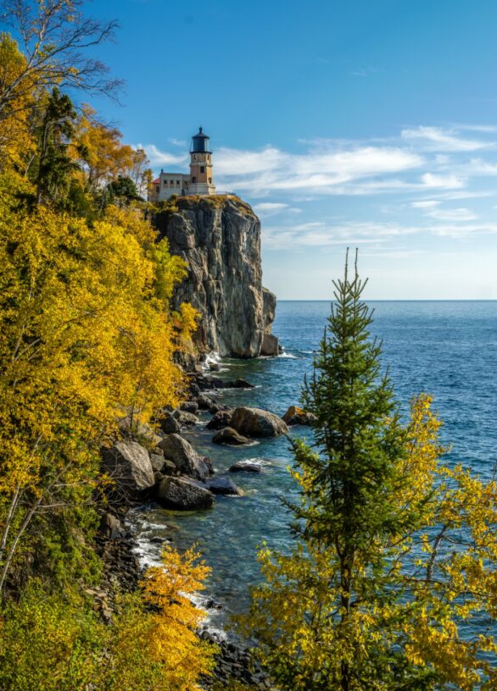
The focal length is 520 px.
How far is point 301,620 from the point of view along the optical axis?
39.9ft

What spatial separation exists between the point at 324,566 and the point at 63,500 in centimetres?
1279

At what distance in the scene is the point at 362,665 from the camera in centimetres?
1153

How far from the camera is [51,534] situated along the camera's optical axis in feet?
67.2

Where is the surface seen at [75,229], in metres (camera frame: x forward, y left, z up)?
(29.83, 10.04, 6.70)

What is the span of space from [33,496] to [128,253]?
15842mm

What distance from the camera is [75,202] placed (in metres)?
44.8

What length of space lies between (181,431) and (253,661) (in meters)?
38.3

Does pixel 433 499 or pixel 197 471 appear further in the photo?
pixel 197 471

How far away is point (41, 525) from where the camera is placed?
799 inches

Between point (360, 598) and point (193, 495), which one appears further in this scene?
point (193, 495)

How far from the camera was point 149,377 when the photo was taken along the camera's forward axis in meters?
35.4

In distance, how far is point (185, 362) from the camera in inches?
3029

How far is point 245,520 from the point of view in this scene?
32142 millimetres

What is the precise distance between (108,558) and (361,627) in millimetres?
16961

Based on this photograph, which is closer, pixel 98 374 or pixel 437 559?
pixel 98 374

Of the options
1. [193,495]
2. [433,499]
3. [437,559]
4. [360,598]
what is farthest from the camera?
[193,495]

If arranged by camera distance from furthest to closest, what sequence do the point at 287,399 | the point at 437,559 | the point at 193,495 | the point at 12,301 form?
the point at 287,399 > the point at 193,495 > the point at 437,559 > the point at 12,301

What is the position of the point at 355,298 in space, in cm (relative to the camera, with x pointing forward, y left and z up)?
(1363, -283, 124)

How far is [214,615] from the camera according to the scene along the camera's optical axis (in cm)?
2263

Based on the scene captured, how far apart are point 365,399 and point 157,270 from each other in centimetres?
4965

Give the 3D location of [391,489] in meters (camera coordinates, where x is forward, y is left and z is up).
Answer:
(12.85, -3.56, -3.58)

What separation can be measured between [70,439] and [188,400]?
141 ft
